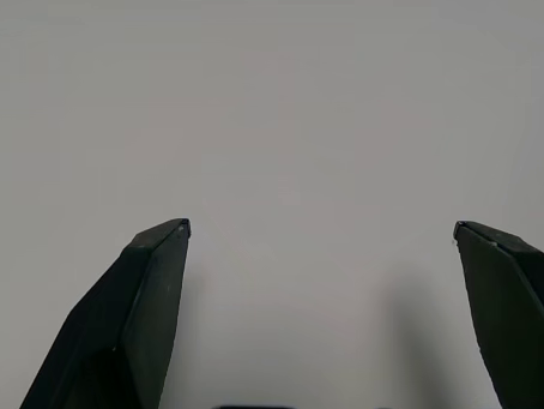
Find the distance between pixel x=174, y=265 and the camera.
11.4 cm
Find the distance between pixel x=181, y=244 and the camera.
12.1 cm
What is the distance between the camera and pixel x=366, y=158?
22.1 cm
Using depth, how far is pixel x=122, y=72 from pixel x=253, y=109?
8.0 cm
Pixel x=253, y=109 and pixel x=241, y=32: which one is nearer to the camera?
Pixel x=253, y=109
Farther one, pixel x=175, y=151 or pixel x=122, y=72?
Pixel x=122, y=72
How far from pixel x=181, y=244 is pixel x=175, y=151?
10.9 cm
